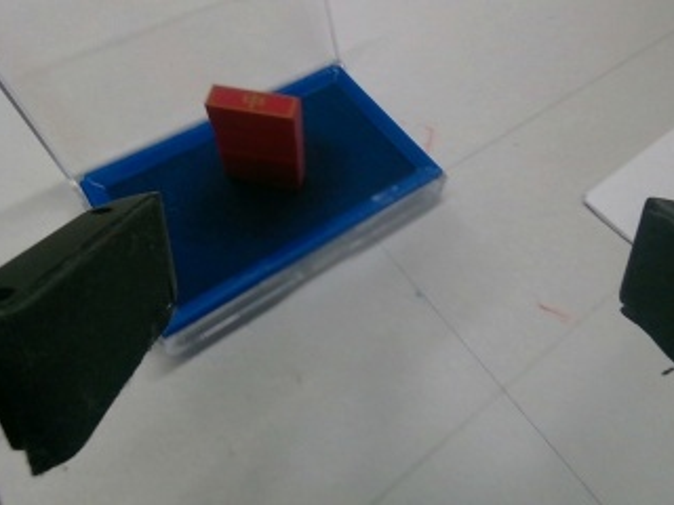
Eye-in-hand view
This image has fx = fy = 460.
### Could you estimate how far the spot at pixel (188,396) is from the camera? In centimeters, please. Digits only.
17.0

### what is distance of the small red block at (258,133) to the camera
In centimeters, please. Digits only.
17.1

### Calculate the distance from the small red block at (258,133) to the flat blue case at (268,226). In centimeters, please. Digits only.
3.8

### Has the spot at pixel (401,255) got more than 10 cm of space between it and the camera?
yes

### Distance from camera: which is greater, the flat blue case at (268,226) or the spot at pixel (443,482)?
flat blue case at (268,226)

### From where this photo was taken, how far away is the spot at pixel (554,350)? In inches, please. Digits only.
7.0

